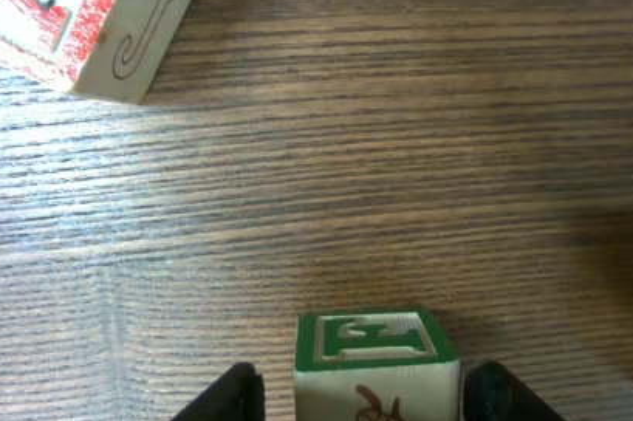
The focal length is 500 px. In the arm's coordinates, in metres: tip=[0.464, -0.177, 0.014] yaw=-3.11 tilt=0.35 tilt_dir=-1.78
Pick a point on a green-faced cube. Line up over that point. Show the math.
Green-faced cube: pixel (376, 358)
Spot straight below the gripper: (368, 389)
Error right in the picture ≈ 0.000 m
Error up in the picture ≈ 0.009 m
Picture right, in the arm's axes = (cos(yaw), sin(yaw)) = (cos(-3.11), sin(-3.11)) = (-1.000, -0.032)
Picture up, in the arm's axes = (-sin(yaw), cos(yaw)) = (0.032, -1.000)
Move = error right * picture right + error up * picture up = 0.000 * (-1.000, -0.032) + 0.009 * (0.032, -1.000) = (0.000, -0.009) m
Target = tip + move = (0.464, -0.177) + (0.000, -0.009) = (0.464, -0.186) m
Distance to move = sqrt(0.000^2 + (-0.009)^2) = 0.009 m
Lined up before the move (within 0.02 m)? 0.009 < 0.02, so yes
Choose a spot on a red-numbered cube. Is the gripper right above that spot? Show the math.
Red-numbered cube: pixel (67, 0)
Spot straight below the gripper: (368, 389)
Error right in the picture ≈ -0.047 m
Error up in the picture ≈ 0.068 m
Picture right, in the arm's axes = (cos(yaw), sin(yaw)) = (cos(-3.11), sin(-3.11)) = (-1.000, -0.032)
Picture up, in the arm's axes = (-sin(yaw), cos(yaw)) = (0.032, -1.000)
Move = error right * picture right + error up * picture up = -0.047 * (-1.000, -0.032) + 0.068 * (0.032, -1.000) = (0.049, -0.066) m
Target = tip + move = (0.464, -0.177) + (0.049, -0.066) = (0.513, -0.243) m
Distance to move = sqrt(0.049^2 + (-0.066)^2) = 0.082 m
Lined up (within 0.02 m)? 0.082 >= 0.02, so no
